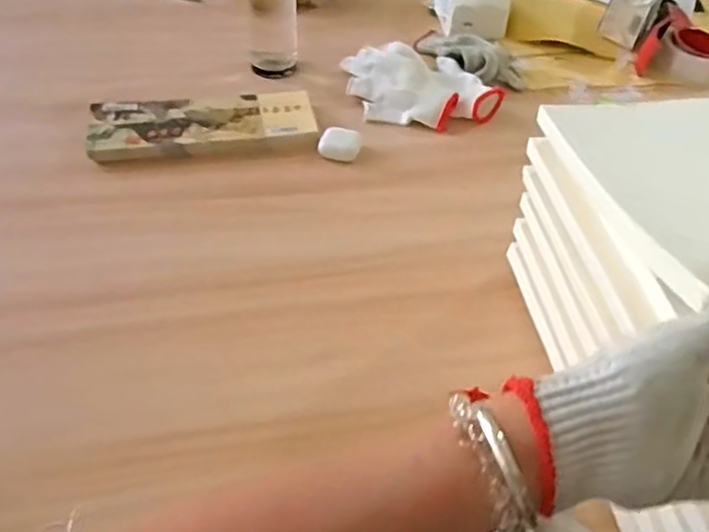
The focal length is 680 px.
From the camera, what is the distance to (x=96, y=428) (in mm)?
555

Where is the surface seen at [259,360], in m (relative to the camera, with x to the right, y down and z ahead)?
(-0.084, 0.084, 0.607)

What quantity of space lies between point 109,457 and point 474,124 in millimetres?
574

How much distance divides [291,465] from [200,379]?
4.26 inches

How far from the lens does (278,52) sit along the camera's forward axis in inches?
35.58

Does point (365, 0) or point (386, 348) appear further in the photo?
point (365, 0)

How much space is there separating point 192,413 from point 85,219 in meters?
0.276

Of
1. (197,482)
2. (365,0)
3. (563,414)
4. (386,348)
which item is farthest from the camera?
(365,0)

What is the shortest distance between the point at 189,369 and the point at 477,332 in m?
0.264

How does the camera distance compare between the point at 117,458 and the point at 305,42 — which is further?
the point at 305,42

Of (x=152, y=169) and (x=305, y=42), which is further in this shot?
(x=305, y=42)

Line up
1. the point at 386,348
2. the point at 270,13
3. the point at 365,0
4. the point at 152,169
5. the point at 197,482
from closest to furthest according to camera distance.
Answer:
the point at 197,482, the point at 386,348, the point at 152,169, the point at 270,13, the point at 365,0

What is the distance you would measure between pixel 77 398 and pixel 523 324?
1.305 feet

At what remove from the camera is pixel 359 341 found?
628mm

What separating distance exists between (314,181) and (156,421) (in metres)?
0.331

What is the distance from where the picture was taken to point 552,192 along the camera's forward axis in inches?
21.59

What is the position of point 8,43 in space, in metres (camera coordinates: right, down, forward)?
(-0.479, -0.310, 0.974)

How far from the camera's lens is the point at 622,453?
11.36 inches

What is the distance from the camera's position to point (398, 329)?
640 millimetres

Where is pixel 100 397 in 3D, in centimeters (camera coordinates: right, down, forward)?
(-20.9, 10.8, 57.3)

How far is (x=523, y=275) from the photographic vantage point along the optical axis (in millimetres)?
643

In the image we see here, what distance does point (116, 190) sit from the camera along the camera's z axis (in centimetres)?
76.1

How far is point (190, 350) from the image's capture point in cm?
60.9
